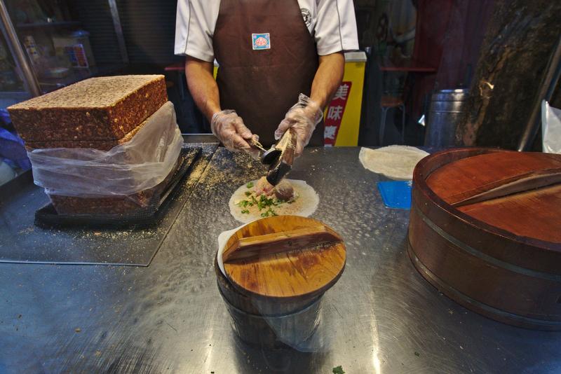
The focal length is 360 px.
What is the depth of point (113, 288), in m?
0.770
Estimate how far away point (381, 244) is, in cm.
87.4
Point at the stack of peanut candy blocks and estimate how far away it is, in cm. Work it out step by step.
Position in the image: (92, 128)
Edge pixels: (50, 195), (159, 75)
Span in the image = √((159 − 50)² + (195 − 75)²) = 162 px
True span ≈ 40.6 cm
Depth = focal length × true span / span in the image = 360 × 40.6 / 162 = 90.2 cm
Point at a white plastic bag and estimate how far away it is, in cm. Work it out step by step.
Position in the image: (113, 163)
Edge pixels: (36, 183), (181, 142)
Span in the image = √((181 − 36)² + (183 − 142)²) = 151 px
True span ≈ 39.6 cm
Depth = focal length × true span / span in the image = 360 × 39.6 / 151 = 94.4 cm
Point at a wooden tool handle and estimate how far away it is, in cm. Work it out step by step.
Position in the image: (280, 242)
Edge pixels: (222, 253), (340, 237)
Span in the image = √((340 − 222)² + (253 − 237)²) = 119 px
True span ≈ 20.2 cm
Depth = focal length × true span / span in the image = 360 × 20.2 / 119 = 61.1 cm
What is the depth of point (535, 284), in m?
0.604
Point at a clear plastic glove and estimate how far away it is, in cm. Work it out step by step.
Position in the image: (301, 122)
Edge pixels: (295, 153), (311, 99)
Span in the image = √((311 − 295)² + (153 − 99)²) = 56 px
True span ≈ 17.3 cm
Depth = focal length × true span / span in the image = 360 × 17.3 / 56 = 111.2 cm
